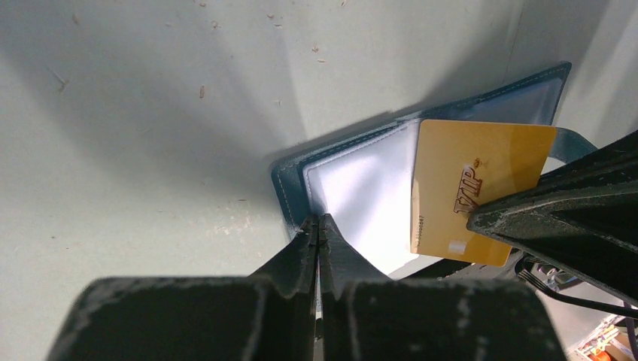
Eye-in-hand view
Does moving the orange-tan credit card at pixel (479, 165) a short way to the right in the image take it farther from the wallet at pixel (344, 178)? yes
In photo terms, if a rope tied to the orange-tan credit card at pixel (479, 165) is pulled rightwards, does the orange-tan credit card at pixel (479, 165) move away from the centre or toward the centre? away from the centre
